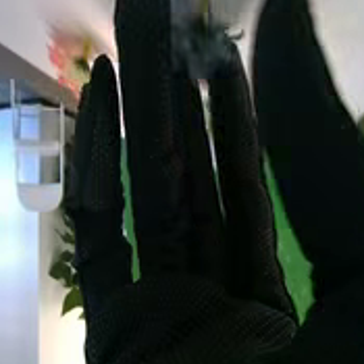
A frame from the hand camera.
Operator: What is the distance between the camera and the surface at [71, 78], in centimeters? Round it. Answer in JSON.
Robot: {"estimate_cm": 15}
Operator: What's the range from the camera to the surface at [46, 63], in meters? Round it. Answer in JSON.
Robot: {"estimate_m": 0.17}
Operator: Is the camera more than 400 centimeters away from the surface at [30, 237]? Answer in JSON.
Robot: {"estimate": false}
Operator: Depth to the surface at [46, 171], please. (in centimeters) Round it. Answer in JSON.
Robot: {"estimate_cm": 265}
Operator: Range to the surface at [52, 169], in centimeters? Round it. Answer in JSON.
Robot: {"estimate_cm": 271}
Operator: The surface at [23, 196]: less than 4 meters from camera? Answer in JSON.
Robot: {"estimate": true}
